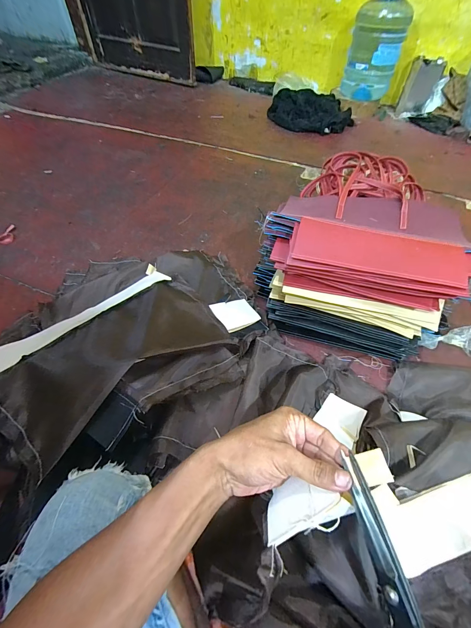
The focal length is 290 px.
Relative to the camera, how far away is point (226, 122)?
1.705 meters

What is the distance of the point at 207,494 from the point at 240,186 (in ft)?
3.740

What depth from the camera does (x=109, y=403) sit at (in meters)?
0.428

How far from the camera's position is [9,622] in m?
0.215

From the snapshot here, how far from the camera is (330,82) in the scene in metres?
2.103

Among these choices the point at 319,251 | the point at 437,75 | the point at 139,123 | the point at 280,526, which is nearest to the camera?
the point at 280,526

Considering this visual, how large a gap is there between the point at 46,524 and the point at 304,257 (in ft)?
1.758

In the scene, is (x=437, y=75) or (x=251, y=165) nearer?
(x=251, y=165)

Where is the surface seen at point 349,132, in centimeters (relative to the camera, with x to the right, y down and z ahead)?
(64.7, -102.7, 164.7)

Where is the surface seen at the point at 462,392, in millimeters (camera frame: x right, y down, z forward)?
(481, 167, 615)

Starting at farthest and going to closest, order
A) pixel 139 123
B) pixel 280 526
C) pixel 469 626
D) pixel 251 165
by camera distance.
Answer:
pixel 139 123
pixel 251 165
pixel 469 626
pixel 280 526

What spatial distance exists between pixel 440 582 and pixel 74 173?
1.584 metres

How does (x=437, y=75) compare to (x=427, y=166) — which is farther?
(x=437, y=75)

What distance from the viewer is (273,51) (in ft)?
6.914

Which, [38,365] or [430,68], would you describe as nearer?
[38,365]

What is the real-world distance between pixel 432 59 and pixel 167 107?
165.9 centimetres

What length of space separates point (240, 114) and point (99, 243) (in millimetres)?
1387

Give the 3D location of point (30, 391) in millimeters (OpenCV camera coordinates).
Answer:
(-339, 127, 480)

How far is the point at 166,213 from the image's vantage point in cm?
103.9

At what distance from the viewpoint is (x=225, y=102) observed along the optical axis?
192.1cm

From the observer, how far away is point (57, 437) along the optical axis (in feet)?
1.395

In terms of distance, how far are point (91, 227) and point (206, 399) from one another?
75.8 cm

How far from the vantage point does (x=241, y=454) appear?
0.250m
